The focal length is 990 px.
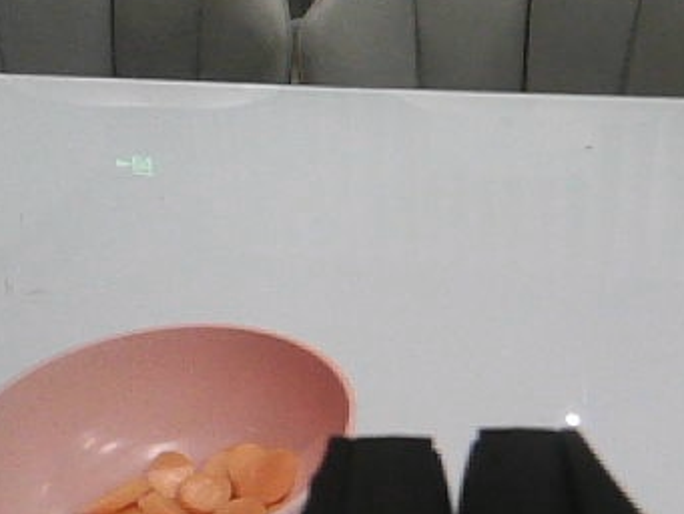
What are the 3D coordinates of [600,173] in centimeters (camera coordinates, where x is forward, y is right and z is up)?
(69.1, 18.4, 5.9)

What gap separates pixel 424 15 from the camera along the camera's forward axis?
1138 mm

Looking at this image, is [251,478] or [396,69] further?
[396,69]

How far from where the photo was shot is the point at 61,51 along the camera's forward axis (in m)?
1.246

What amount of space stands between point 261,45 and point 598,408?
75.5 centimetres

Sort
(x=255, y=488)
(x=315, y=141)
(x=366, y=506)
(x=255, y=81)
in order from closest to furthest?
(x=366, y=506) → (x=255, y=488) → (x=315, y=141) → (x=255, y=81)

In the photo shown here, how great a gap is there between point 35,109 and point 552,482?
822 millimetres

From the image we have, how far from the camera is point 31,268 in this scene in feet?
1.943

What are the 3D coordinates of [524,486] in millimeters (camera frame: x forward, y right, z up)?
(106, 20, -25)

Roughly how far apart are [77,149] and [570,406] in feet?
1.552

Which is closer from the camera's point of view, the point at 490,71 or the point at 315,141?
the point at 315,141

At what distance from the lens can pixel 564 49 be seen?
1.119 m

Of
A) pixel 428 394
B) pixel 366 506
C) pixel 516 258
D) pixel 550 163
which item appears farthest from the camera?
pixel 550 163

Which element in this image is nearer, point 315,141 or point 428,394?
point 428,394

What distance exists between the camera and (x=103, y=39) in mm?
1249

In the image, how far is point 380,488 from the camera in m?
0.106

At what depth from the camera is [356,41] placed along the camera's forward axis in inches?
43.58

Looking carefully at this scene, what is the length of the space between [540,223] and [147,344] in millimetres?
301

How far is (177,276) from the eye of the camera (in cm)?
57.7

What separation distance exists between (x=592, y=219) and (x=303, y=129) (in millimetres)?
274

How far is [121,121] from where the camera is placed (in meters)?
0.830

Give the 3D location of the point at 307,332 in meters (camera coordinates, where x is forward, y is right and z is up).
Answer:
(0.514, -0.017, -0.039)

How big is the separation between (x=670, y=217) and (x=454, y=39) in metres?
0.576
